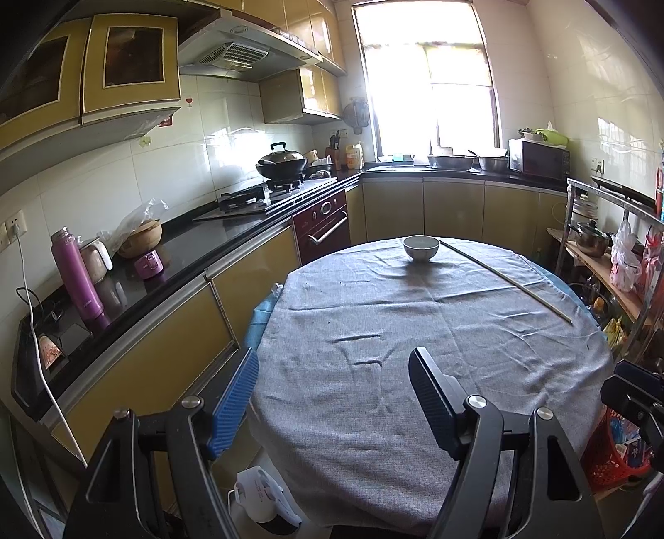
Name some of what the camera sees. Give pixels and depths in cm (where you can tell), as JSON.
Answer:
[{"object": "white bowl", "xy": [420, 247], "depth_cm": 75.7}, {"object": "wok", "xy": [280, 159]}, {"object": "shelf rack", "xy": [613, 275]}, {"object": "red basket", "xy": [613, 452]}, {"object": "white power strip", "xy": [261, 493], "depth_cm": 52.2}, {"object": "grey cloth", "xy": [415, 331], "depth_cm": 48.8}]

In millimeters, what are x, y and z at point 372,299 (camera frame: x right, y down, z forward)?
(99, 36, 609)

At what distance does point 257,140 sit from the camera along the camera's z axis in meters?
1.454

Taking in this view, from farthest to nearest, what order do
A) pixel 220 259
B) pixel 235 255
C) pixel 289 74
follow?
pixel 289 74
pixel 235 255
pixel 220 259

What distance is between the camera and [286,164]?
1241 mm

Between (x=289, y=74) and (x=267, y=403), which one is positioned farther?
(x=289, y=74)

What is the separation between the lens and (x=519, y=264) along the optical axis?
64.8cm

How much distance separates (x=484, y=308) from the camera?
19.99 inches

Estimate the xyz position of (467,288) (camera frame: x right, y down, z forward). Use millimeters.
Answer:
(348, 10, 588)

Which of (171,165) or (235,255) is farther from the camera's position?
(171,165)

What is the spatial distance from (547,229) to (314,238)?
155.5 cm

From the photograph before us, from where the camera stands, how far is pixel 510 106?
1.334 meters

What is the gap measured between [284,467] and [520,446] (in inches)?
13.87

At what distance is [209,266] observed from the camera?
58.4cm

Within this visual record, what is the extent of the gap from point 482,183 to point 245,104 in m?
1.624

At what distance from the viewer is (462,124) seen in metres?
1.680

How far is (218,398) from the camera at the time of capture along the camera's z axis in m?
0.074

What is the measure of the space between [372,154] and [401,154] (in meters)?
0.261
